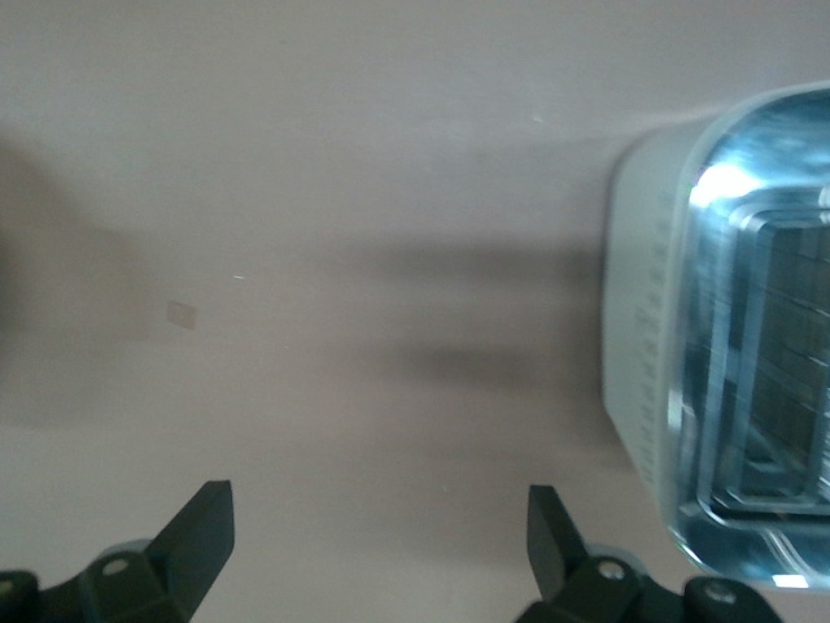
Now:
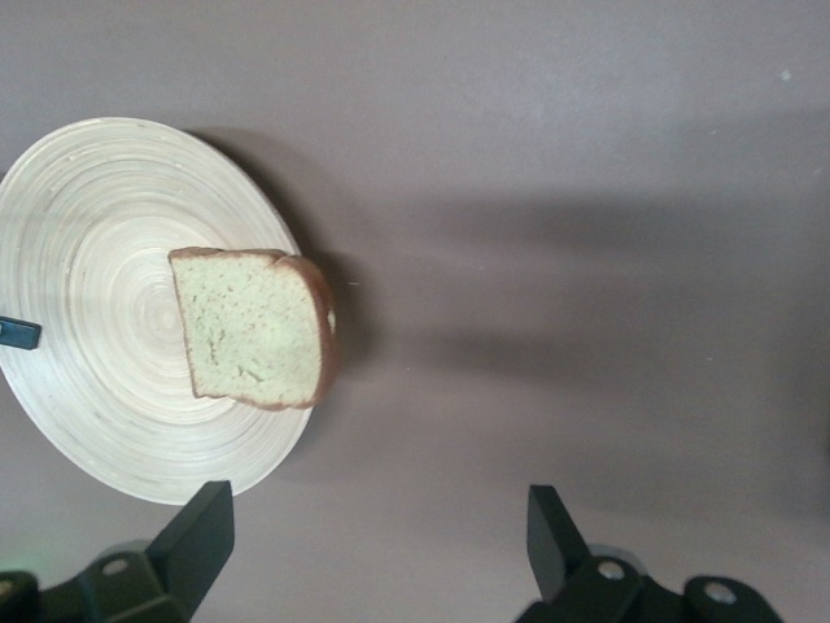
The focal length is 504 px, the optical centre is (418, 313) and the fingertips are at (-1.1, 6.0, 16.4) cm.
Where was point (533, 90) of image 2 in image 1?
[370, 123]
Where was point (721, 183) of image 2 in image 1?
[506, 193]
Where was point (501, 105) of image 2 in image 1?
[347, 135]
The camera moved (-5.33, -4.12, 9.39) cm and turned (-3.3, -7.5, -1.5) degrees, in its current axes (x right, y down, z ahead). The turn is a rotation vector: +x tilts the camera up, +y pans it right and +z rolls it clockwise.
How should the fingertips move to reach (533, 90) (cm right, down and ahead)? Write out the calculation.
In image 1: (370, 123)
Lens distortion: small
Without the rotation = (370, 123) rotated by (3.3, 7.5, 1.5) degrees = (441, 89)
Parallax in x = 441 − 533 = -92 px
Pixels from centre = 441 − 418 = 23 px
Depth = (focal length × move right − pixels from centre × move ahead) / parallax = (504 × (-5.33) − 23 × 9.39) / (-92) = (-2686.32 − 215.97) / (-92) = -2902.29 / (-92) = 31.5 cm
Right of the camera = (x − centre x) × depth / focal length = (533 − 418) × 31.5 / 504 = 7.2 cm
Down from the camera = (y − centre y) × depth / focal length = (90 − 313) × 31.5 / 504 = -13.9 cm
From the fingertips = (right, down, depth) − fingertips = (7.2, -13.9, 31.5) − (-1.1, 6.0, 16.4) = (8.3, -19.9, 15.1) cm
If I closed now, would that point be between the fingertips? no
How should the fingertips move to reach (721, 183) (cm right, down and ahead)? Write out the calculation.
In image 1: (506, 193)
Lens distortion: small
Without the rotation = (506, 193) rotated by (3.3, 7.5, 1.5) degrees = (582, 161)
Parallax in x = 582 − 721 = -139 px
Pixels from centre = 582 − 418 = 164 px
Depth = (focal length × move right − pixels from centre × move ahead) / parallax = (504 × (-5.33) − 164 × 9.39) / (-139) = (-2686.32 − 1539.96) / (-139) = -4226.28 / (-139) = 30.4 cm
Right of the camera ≈ 18.5 cm
Down from the camera ≈ -7.9 cm
From the fingertips = (right, down, depth) − fingertips = (18.5, -7.9, 30.4) − (-1.1, 6.0, 16.4) = (19.6, -13.9, 14.0) cm
If I closed now, would that point be between the fingertips? no
